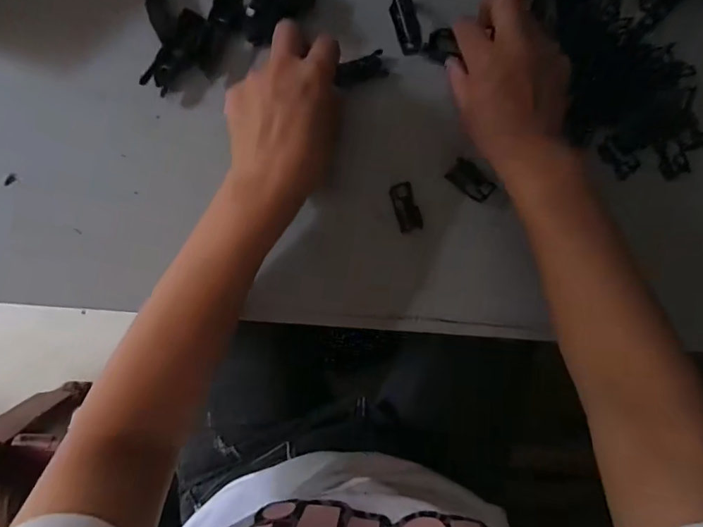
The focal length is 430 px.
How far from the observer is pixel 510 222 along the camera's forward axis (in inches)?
13.87

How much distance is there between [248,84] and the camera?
0.281 metres

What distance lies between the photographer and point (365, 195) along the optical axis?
0.357m

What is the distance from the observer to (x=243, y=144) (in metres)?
0.282

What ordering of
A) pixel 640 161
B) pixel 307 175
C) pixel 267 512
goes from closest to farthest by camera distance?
1. pixel 267 512
2. pixel 307 175
3. pixel 640 161

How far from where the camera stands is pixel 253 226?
0.278 m

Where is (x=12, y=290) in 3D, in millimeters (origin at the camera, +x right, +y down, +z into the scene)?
(-264, 21, 336)

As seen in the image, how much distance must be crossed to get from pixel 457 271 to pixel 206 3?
0.291 metres

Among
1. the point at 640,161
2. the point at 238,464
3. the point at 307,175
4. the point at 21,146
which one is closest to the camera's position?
the point at 307,175

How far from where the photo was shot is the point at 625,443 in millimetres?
265

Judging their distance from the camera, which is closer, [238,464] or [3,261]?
[3,261]

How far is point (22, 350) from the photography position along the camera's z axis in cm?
92.2

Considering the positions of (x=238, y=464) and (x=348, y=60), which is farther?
(x=238, y=464)

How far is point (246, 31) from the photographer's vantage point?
0.330 metres

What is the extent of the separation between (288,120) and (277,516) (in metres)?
0.238

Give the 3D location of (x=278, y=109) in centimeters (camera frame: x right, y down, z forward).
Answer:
(-4.7, -10.0, 27.6)

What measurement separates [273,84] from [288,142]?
0.125 feet

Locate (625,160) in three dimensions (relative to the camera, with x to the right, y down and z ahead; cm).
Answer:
(23.8, -8.9, 37.1)

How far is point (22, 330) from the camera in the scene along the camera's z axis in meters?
0.918

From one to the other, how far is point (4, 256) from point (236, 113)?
0.714ft

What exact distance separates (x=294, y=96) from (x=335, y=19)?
113 millimetres

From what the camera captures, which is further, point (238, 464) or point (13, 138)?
point (238, 464)

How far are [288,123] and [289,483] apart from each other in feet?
0.908
